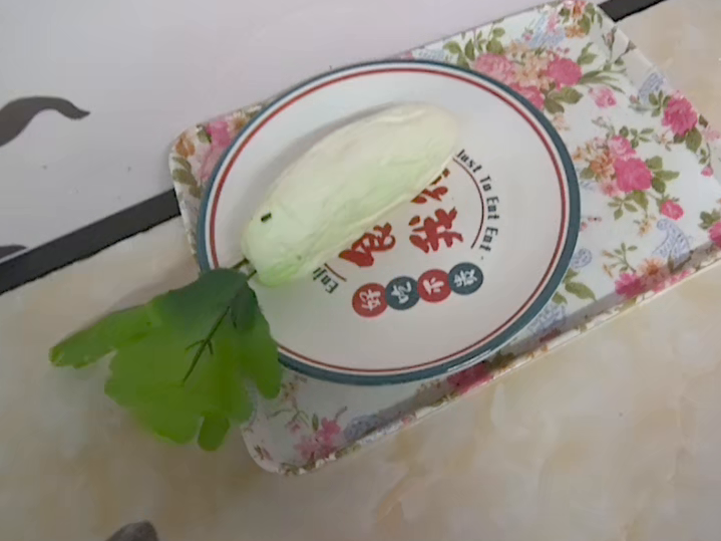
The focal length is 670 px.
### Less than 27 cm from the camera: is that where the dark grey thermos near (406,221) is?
I can't tell, because I don't see any dark grey thermos.

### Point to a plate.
(429,327)

